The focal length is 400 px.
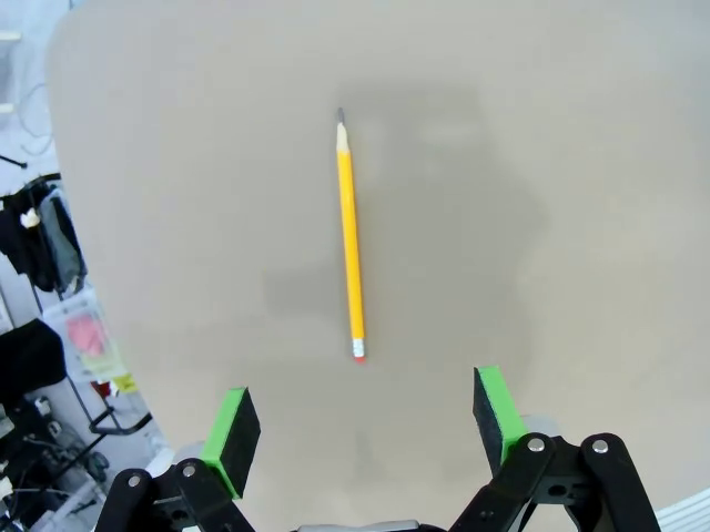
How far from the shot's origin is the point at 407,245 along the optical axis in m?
0.242

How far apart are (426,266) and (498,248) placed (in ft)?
0.149

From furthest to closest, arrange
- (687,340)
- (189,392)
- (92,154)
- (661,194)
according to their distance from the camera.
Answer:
(189,392) > (92,154) > (687,340) > (661,194)

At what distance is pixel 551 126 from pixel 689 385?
0.230 m

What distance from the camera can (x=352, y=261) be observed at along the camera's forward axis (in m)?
0.243

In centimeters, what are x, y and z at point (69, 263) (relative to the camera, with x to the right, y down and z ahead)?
(-111.1, -4.6, 125.8)

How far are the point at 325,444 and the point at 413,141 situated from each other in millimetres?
230

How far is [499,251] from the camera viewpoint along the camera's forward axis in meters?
0.234

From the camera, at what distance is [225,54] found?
0.739 feet

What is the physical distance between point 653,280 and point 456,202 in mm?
148

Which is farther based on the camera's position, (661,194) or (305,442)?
(305,442)

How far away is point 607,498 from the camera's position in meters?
0.071

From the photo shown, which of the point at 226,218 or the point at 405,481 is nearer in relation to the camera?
the point at 226,218

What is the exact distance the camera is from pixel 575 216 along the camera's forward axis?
22.0 cm

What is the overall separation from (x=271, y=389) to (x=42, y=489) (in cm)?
277.1

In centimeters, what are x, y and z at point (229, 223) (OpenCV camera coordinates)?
(-8.7, -3.4, 25.7)

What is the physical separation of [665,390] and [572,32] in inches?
10.38

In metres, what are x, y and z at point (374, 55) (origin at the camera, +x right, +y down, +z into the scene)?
(0.008, -0.129, 0.213)

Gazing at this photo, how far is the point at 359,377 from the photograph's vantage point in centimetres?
27.3

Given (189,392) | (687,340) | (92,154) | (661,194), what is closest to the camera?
(661,194)

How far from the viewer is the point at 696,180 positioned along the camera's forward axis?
0.641ft

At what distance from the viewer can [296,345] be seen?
10.78 inches

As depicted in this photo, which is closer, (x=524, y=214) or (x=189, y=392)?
(x=524, y=214)
